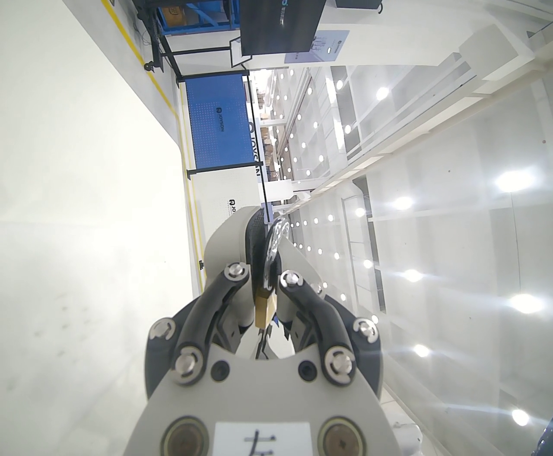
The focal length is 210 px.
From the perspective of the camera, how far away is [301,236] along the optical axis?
316.31 inches

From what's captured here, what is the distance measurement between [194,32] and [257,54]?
0.795 metres

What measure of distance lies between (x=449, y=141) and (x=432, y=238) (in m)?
1.726

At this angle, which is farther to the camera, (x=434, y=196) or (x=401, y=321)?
(x=401, y=321)

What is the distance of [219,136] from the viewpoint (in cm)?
295.8

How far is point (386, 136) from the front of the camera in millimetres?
4157

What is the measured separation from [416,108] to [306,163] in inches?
147.80

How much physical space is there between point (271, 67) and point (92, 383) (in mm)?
3725

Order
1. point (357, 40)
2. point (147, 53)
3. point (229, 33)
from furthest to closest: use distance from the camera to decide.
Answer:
point (357, 40), point (229, 33), point (147, 53)

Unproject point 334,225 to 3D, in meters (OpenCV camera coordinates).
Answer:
(2.053, -0.097, 6.472)

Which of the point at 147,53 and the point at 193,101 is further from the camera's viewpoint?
the point at 193,101

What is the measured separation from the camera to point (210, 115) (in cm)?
293.9

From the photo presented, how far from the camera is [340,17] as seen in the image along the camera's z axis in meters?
2.355

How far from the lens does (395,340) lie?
4.635m

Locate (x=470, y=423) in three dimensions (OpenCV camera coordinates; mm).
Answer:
(3657, 3552, 3189)

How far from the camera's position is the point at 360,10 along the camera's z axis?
2361mm

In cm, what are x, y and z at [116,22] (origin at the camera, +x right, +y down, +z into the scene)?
(-114.8, -154.7, 138.0)

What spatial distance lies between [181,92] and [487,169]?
4.741 metres

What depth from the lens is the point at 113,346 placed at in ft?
0.851

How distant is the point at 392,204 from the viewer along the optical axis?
446.0 cm

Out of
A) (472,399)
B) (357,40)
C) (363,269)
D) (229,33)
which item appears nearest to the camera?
(229,33)

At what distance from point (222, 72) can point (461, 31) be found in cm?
334.3
